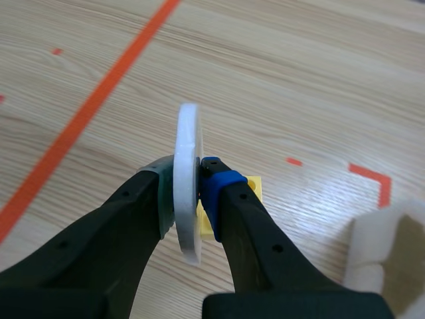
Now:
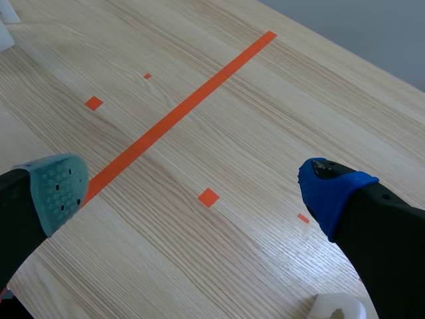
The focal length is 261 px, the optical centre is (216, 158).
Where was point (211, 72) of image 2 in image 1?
[136, 28]
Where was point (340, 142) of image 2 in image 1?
[309, 66]
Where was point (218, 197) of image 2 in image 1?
hidden
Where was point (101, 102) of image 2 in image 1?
[3, 97]
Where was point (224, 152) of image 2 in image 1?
[177, 113]
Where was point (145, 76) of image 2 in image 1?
[53, 52]
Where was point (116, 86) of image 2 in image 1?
[18, 72]
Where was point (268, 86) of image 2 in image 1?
[209, 26]
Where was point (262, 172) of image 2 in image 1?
[230, 123]
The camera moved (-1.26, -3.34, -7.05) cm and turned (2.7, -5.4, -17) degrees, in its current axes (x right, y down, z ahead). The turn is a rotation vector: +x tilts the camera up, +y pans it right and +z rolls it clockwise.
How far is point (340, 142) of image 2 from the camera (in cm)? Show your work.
Match in image 1: (309, 66)
Lens distortion: small
Without the rotation = (309, 66) rotated by (-2.7, 5.4, 17) degrees = (358, 111)
Disparity in y = 111 - 142 = -31 px
Pixels from centre = 111 - 158 = -47 px
Depth = (focal length * move down - pixels from centre * move ahead) / disparity = (261 * (-3.34) - (-47) * (-7.05)) / (-31) = (-871.74 - 331.35) / (-31) = -1203.09 / (-31) = 38.8 cm
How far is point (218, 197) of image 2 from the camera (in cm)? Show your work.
Match in image 1: hidden, so can't triangulate
Estimated depth ~ 32.5 cm
